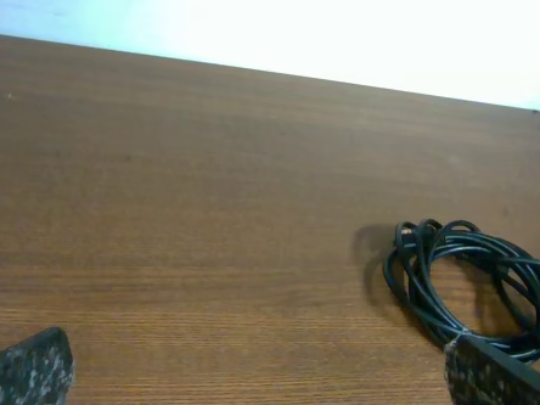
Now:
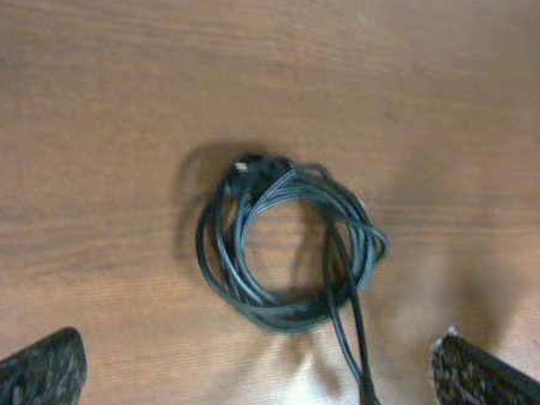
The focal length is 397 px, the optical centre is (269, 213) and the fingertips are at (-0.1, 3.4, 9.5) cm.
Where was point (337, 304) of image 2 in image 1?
out of view
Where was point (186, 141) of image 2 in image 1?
[354, 224]
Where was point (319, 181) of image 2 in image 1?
[475, 234]
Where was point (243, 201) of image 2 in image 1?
[419, 249]
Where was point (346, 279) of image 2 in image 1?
[538, 313]
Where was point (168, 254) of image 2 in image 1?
[362, 298]
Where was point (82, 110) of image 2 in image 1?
[275, 204]
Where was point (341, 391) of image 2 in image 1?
out of view
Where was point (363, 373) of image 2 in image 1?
out of view
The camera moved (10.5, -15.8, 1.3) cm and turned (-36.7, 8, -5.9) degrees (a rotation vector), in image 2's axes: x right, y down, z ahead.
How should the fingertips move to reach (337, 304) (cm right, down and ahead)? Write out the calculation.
In image 1: out of view, so can't triangulate
Depth by eye ≈ 30.4 cm
Right of the camera = (x - centre x) × depth / focal length = (337 - 269) × 30.4 / 397 = 5.2 cm
Down from the camera = (y - centre y) × depth / focal length = (304 - 213) × 30.4 / 397 = 7.0 cm
Offset = (right, down, depth) - fingertips = (5.2, 7.0, 30.4) - (-0.1, 3.4, 9.5) = (5.3, 3.6, 20.9) cm
If I closed now, would that point be between the fingertips? no
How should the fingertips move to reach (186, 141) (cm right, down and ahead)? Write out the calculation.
In image 1: (354, 224)
Lens distortion: small
With the camera's turn undone = (354, 224) rotated by (36.7, -8, 5.9) degrees = (320, -54)
Shift in y = -54 - 141 = -195 px
Pixels from centre = -54 - 213 = -267 px
Depth = (focal length × move down - pixels from centre × move ahead) / shift = (397 × (-15.8) - (-267) × 1.3) / (-195) = (-6272.6 - (-347.1)) / (-195) = -5925.5 / (-195) = 30.4 cm
Right of the camera = (x - centre x) × depth / focal length = (186 - 269) × 30.4 / 397 = -6.4 cm
Down from the camera = (y - centre y) × depth / focal length = (141 - 213) × 30.4 / 397 = -5.5 cm
Offset = (right, down, depth) - fingertips = (-6.4, -5.5, 30.4) - (-0.1, 3.4, 9.5) = (-6.3, -8.9, 20.9) cm
If I closed now, would that point be between the fingertips? no
